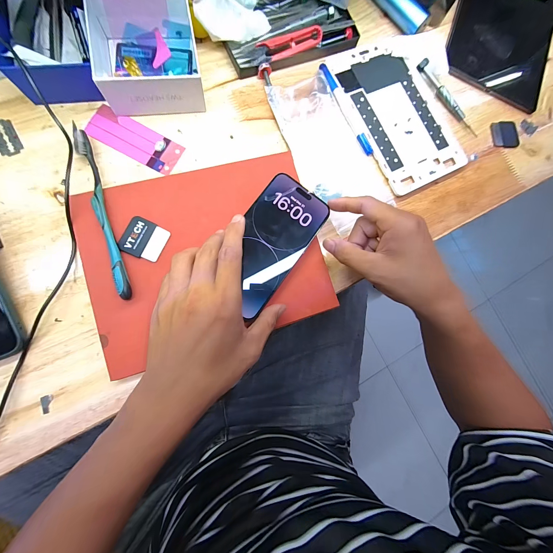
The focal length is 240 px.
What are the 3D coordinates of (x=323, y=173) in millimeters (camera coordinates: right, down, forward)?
(59, -130, 307)

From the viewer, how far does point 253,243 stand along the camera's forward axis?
0.265 meters

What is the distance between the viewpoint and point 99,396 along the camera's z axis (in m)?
0.239

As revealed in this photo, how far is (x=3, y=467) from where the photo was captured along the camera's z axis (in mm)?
223

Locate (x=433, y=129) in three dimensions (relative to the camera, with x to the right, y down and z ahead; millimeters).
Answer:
(214, -200, 331)

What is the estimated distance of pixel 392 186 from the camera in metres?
0.314

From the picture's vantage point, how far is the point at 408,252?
0.712 feet

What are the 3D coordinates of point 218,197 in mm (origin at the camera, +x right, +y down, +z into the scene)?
(-67, -91, 280)

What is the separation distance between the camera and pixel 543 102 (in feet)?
1.196

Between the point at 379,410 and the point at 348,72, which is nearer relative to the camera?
the point at 348,72

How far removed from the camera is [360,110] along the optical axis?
1.046ft

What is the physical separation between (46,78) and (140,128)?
0.278 feet

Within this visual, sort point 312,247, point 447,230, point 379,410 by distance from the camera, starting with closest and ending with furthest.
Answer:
1. point 312,247
2. point 447,230
3. point 379,410

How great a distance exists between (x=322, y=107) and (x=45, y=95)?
11.65 inches

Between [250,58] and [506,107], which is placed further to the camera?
[506,107]

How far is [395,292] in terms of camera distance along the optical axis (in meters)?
0.232

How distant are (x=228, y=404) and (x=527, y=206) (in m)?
1.661

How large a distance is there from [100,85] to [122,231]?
140 millimetres

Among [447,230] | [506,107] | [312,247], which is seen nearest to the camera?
[312,247]

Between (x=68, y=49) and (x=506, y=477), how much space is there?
24.92 inches

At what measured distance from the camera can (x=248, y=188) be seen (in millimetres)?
286

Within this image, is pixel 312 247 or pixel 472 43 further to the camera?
pixel 472 43

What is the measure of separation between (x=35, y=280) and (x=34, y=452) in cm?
16.3
